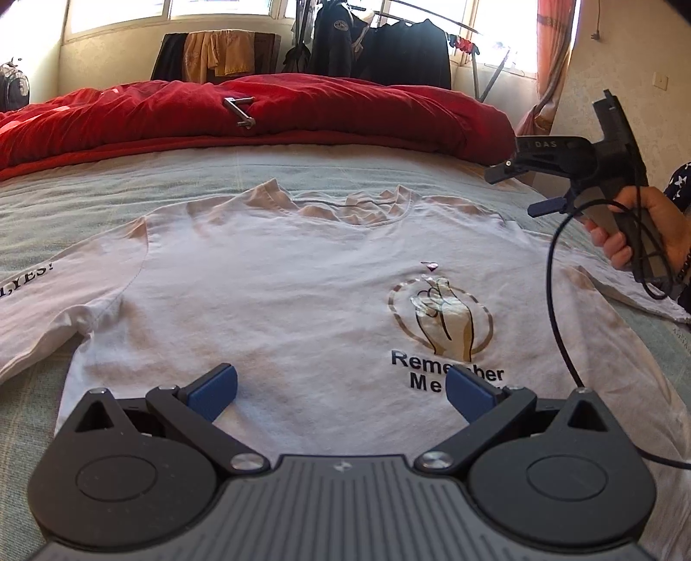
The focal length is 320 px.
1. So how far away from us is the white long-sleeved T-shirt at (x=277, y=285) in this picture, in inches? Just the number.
8.6
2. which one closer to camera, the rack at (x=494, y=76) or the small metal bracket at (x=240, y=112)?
small metal bracket
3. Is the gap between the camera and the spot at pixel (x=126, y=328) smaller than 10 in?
yep
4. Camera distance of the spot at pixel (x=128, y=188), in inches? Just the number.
13.7
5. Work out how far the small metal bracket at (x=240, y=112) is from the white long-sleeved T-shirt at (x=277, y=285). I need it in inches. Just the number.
19.8
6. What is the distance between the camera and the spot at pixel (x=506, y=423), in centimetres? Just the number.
7.1
